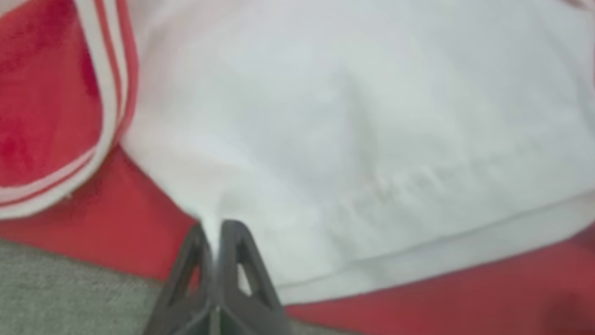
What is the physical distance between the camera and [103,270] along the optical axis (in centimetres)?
10.9

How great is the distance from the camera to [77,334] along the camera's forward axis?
97mm

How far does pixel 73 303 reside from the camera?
0.10 metres

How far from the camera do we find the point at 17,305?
0.316ft

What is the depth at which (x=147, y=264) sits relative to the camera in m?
0.11

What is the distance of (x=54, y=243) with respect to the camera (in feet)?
0.35

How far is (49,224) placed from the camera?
106 mm
